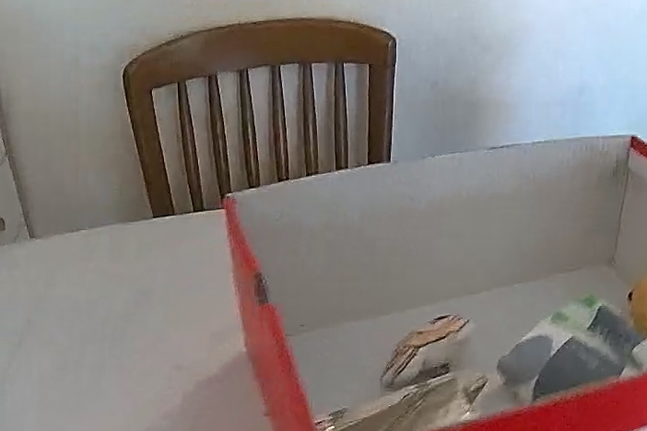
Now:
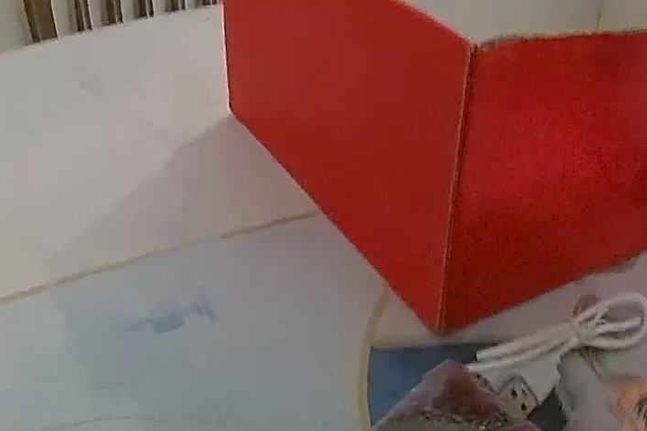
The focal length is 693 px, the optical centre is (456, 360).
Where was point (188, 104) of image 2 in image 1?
[213, 334]
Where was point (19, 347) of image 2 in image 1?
out of view
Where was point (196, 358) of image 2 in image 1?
out of view
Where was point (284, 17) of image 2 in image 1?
[253, 317]
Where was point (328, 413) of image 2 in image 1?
out of view
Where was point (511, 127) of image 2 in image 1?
out of view
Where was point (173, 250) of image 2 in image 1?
out of view
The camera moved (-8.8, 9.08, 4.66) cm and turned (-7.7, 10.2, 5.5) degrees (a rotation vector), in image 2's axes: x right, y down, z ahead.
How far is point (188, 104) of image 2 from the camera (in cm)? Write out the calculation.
Same point in image 1: (213, 334)
Lens distortion: too large to triangulate
Depth by eye ≈ 35.4 cm
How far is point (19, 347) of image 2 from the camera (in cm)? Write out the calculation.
Same point in image 1: out of view, so can't triangulate
Depth by eye ≈ 22.5 cm
